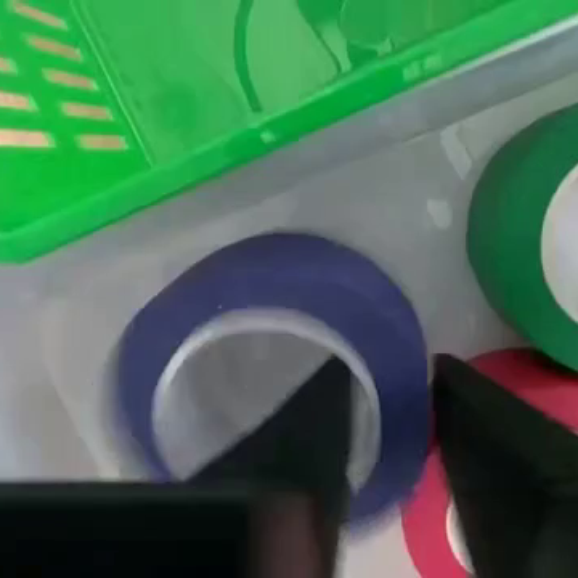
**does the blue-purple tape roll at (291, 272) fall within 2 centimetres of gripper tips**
No.

